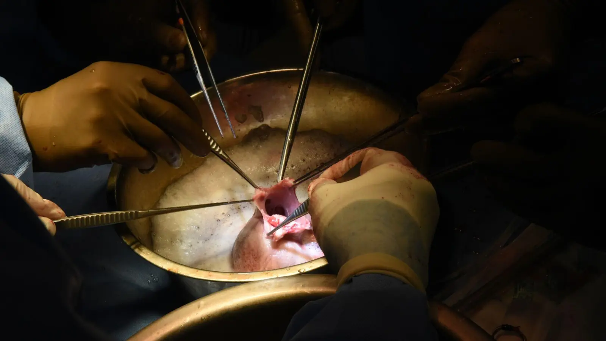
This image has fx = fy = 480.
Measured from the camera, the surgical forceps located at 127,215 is 0.376 meters away.
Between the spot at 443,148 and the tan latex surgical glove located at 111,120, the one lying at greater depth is the spot at 443,148.
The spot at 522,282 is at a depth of 0.418 meters.
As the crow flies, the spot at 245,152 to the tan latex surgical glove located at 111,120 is 0.204 meters.
